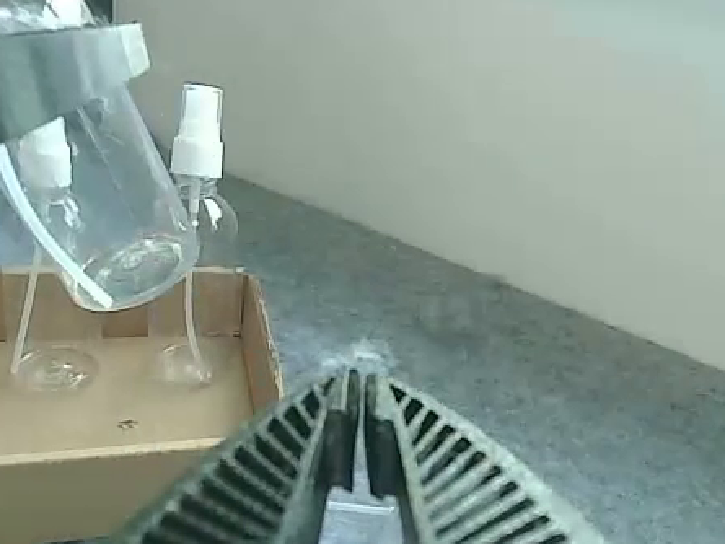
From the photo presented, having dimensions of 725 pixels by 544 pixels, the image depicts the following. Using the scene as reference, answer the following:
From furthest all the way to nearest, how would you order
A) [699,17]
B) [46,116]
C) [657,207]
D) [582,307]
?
[582,307] > [657,207] > [699,17] > [46,116]

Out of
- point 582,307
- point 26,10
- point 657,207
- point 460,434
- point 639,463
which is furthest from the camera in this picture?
point 582,307

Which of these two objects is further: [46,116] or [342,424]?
[46,116]

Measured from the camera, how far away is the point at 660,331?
464 mm

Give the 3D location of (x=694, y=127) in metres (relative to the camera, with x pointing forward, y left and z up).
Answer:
(0.414, -0.194, 0.084)

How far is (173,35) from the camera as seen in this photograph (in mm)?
670

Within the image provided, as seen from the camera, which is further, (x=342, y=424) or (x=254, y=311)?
(x=254, y=311)

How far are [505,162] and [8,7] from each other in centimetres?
36.5

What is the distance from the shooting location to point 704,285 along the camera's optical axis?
1.437ft

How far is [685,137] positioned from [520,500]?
15.06 inches

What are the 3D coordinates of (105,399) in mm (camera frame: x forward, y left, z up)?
(358, 120, -60)

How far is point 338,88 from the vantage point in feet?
1.88

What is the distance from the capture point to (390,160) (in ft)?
1.83

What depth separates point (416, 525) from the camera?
9.3cm

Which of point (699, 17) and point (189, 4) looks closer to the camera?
point (699, 17)

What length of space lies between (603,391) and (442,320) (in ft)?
0.35

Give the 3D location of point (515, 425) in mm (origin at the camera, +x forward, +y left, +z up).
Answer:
(372, -78, -78)

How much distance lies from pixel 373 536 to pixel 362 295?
0.21m

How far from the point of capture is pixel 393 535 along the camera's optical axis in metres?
0.30

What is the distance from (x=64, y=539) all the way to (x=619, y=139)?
361mm

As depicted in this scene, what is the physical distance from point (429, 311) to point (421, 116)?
150mm

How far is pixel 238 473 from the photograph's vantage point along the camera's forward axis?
0.10 m

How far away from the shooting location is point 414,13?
0.51 metres
